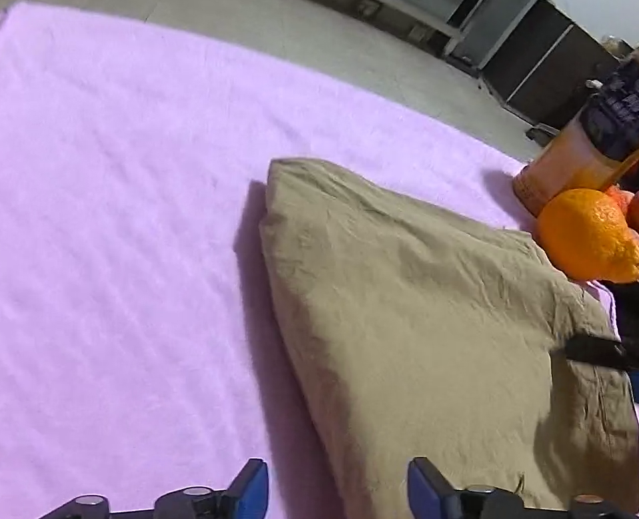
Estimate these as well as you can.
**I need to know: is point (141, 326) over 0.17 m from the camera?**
yes

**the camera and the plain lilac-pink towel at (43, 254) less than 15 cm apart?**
no

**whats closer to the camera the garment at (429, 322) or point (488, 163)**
garment at (429, 322)

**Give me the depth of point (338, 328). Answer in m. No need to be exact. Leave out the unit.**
0.21

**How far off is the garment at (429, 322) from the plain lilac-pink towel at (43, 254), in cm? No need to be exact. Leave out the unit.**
20

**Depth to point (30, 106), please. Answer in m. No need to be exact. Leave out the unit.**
0.30

